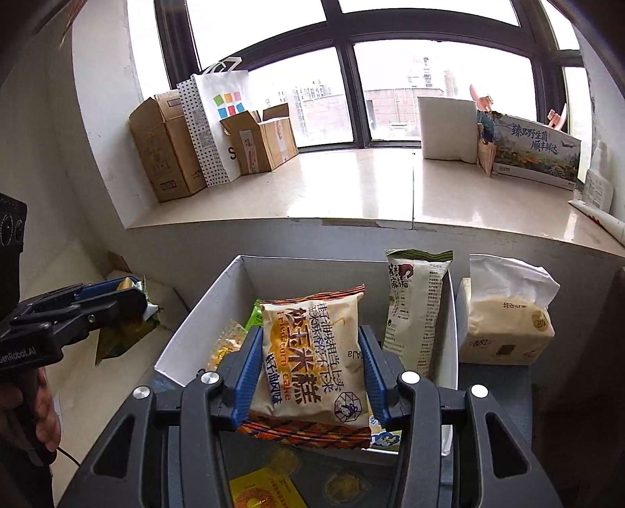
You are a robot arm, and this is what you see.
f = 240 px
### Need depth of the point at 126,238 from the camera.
Somewhere near 733 millimetres.

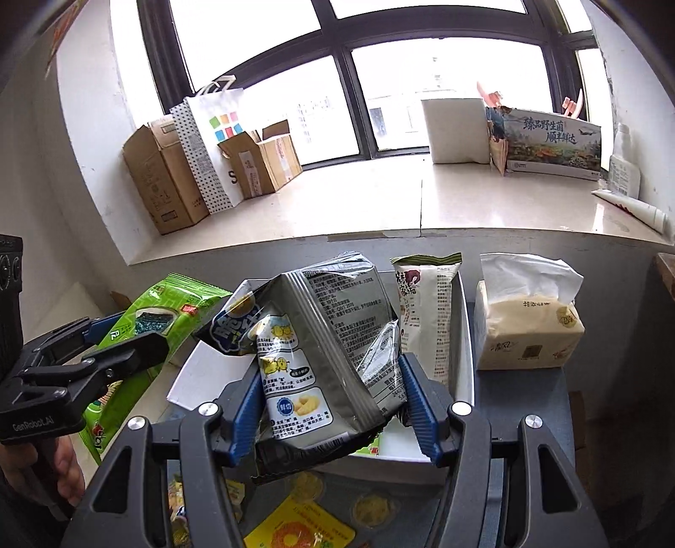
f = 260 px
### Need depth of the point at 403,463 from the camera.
Somewhere near 139 millimetres.

